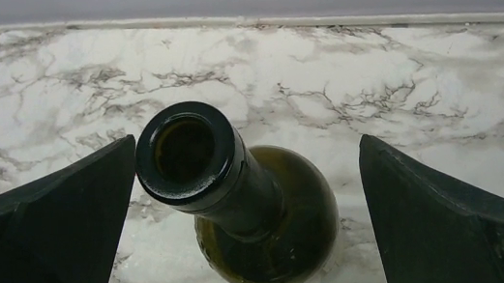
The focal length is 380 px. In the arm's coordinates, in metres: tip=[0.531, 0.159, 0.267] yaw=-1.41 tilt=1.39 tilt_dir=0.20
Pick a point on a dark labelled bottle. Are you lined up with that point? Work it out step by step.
Dark labelled bottle: at (263, 208)
Going straight down, the gripper lands at: (265, 175)
Gap right in the picture: about 0.006 m
Gap up in the picture: about -0.022 m
Picture right, in the arm's axes = (cos(yaw), sin(yaw)) = (cos(-1.41), sin(-1.41)) = (0.160, -0.987)
Picture up, in the arm's axes = (-sin(yaw), cos(yaw)) = (0.987, 0.160)
Move = gap right * picture right + gap up * picture up = 0.006 * (0.160, -0.987) + (-0.022) * (0.987, 0.160) = (-0.021, -0.009) m
Target = tip + move = (0.531, 0.159) + (-0.021, -0.009) = (0.510, 0.150) m
Length of the move = sqrt((-0.021)^2 + (-0.009)^2) = 0.023 m
Lined up (within 0.02 m)? 0.023 >= 0.02, so no
